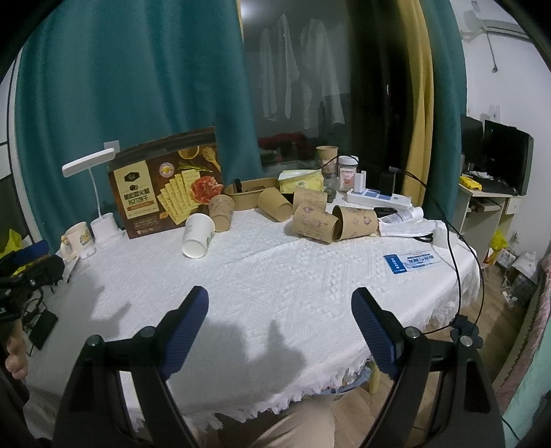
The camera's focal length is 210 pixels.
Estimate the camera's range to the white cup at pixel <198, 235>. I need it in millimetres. 420 mm
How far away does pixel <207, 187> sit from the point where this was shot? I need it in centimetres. 55.0 cm
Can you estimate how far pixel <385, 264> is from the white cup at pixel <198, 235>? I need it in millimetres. 376 mm
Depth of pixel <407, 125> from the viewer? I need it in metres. 0.796 m
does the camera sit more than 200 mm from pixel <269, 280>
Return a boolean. true
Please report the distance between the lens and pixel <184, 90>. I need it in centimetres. 50.8 cm
